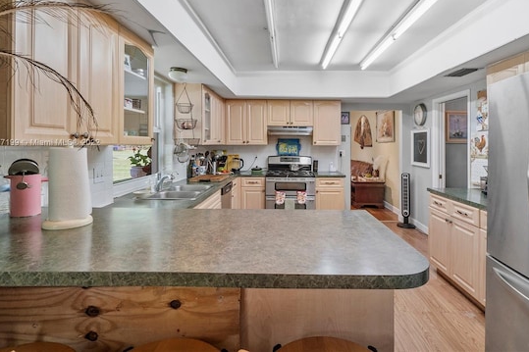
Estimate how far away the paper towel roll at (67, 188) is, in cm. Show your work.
Edge pixels: (67, 147), (67, 229)
Real span ≈ 35.9 cm
Span in pixels = 229 - 147 = 82 px
Focal length ≈ 270 px
Depth = focal length × real span / span in pixels = 270 × 35.9 / 82 = 118.2 cm
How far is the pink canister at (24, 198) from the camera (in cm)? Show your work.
Edge pixels: (27, 174), (27, 217)
Real span ≈ 21.1 cm
Span in pixels = 217 - 174 = 43 px
Depth = focal length × real span / span in pixels = 270 × 21.1 / 43 = 132.5 cm
